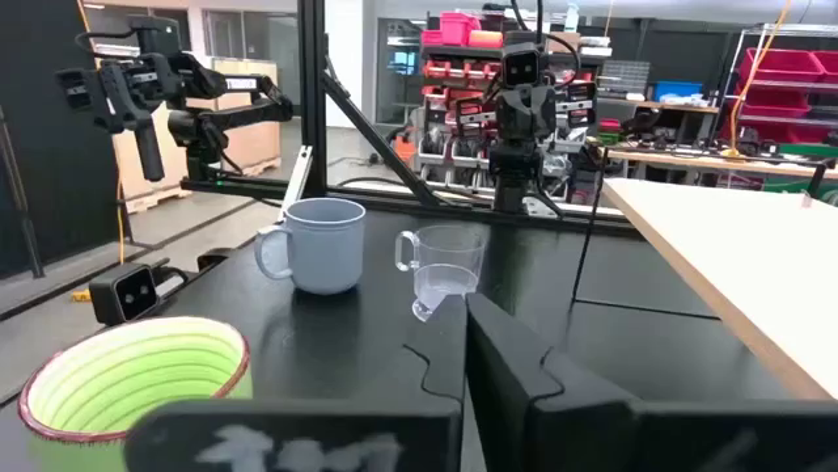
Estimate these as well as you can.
What does the grey-blue mug at pixel x=321, y=228 measure across? 11.3 centimeters wide.
The handle at pixel x=271, y=231 vs the lime-green mug at pixel x=159, y=361, which is nearer the lens? I'd say the lime-green mug.
Please determine how far apart the grey-blue mug at pixel x=321, y=228 and the handle at pixel x=271, y=231 are. Around 6.4 centimeters, point to point.
